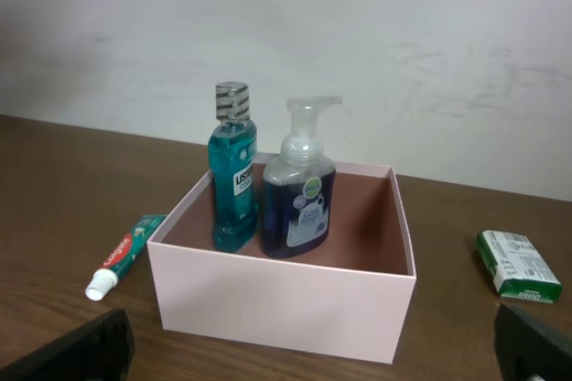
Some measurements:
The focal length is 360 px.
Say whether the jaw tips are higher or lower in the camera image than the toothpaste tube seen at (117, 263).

lower

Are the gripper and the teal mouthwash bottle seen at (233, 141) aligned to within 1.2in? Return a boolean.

false

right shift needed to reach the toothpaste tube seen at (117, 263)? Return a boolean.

false

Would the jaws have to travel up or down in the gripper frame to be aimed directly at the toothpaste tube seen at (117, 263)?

down

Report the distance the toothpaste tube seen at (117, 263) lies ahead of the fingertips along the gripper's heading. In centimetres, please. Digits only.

21.3

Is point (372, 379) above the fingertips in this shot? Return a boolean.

false

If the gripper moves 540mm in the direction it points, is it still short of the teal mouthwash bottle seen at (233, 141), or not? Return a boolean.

false

